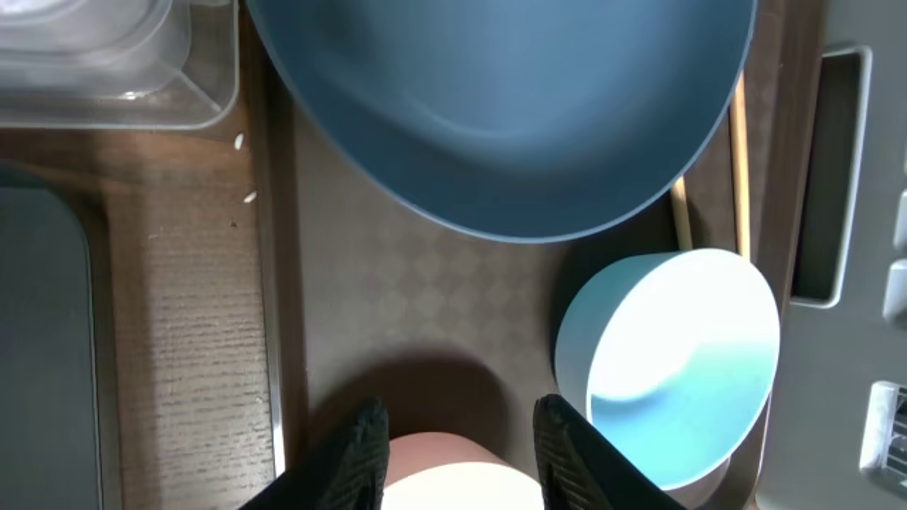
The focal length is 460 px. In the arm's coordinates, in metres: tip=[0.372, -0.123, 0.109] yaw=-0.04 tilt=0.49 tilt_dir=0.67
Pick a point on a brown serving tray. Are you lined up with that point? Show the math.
Brown serving tray: at (414, 309)
Spot straight below the gripper: (354, 296)
Offset right in the picture ≈ 0.027 m
Offset up in the picture ≈ -0.008 m
Picture right, in the arm's axes = (cos(yaw), sin(yaw)) = (cos(-0.04), sin(-0.04)) = (0.999, -0.040)
Picture up, in the arm's axes = (-sin(yaw), cos(yaw)) = (0.040, 0.999)
Move = offset right × picture right + offset up × picture up = 0.027 × (0.999, -0.040) + (-0.008) × (0.040, 0.999) = (0.027, -0.009) m
Target = tip + move = (0.372, -0.123) + (0.027, -0.009) = (0.399, -0.132) m
Distance to move = √(0.027² + (-0.009)²) = 0.028 m
Lined up (within 0.02 m)? 0.028 ≥ 0.02, so no
